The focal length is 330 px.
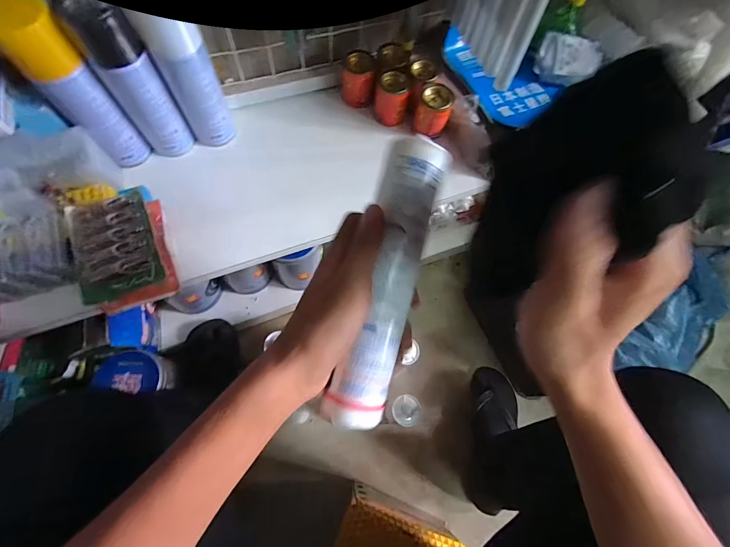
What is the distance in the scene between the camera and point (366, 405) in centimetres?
23.8

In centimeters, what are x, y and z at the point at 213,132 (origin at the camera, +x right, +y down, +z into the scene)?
(-23.2, -21.6, 50.4)

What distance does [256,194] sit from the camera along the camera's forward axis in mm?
654

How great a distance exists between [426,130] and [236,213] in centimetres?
38.4

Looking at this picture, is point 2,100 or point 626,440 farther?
point 2,100

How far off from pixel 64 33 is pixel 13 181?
174mm

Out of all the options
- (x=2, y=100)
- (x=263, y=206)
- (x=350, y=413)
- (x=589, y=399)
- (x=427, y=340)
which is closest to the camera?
(x=589, y=399)

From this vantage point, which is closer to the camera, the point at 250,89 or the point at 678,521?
the point at 678,521

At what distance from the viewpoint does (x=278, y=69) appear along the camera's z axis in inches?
21.68

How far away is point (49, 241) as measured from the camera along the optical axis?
0.41m

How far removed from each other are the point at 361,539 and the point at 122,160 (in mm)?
651

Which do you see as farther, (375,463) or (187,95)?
(375,463)

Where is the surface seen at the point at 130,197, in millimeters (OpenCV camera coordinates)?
(-309, -101, 433)

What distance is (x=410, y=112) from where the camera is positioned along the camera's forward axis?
0.57 metres

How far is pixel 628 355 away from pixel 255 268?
2.345 ft

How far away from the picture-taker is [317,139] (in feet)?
2.23

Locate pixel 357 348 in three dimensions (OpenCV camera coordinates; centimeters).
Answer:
(-0.5, 5.3, 23.5)

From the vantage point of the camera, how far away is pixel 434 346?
2.436 ft

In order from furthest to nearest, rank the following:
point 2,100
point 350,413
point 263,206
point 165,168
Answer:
1. point 263,206
2. point 165,168
3. point 2,100
4. point 350,413

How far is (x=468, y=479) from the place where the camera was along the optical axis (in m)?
0.68

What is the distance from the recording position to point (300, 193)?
70.0 cm

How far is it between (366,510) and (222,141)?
60.6cm

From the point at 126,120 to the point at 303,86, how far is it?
0.927 ft
